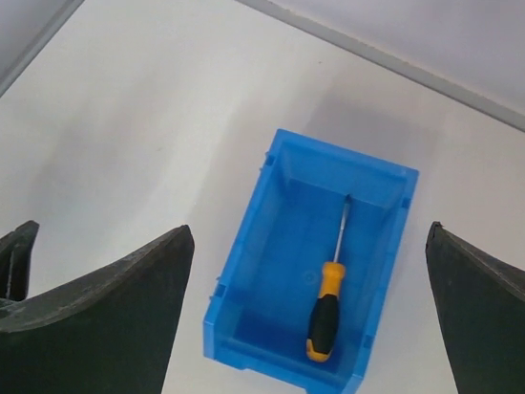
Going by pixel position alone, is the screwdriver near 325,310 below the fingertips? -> Yes
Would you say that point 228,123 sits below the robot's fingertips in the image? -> No
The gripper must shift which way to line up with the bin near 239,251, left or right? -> Left
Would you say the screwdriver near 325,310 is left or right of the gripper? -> Right
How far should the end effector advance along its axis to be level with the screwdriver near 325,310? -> Approximately 97 millimeters
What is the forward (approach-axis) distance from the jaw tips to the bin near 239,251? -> Approximately 116 millimeters
